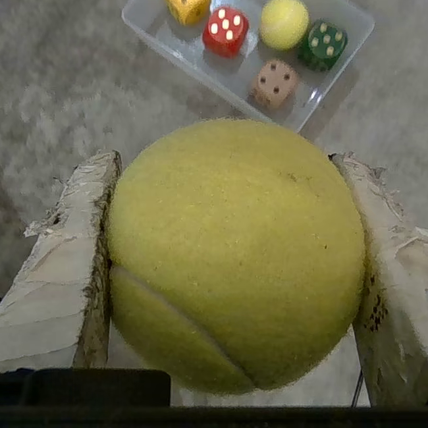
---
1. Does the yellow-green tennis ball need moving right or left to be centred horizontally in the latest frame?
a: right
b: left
b
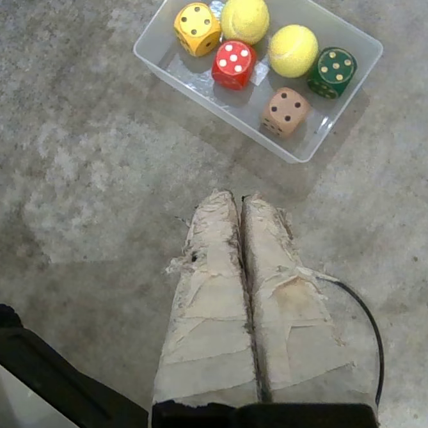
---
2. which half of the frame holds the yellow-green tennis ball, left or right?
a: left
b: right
b
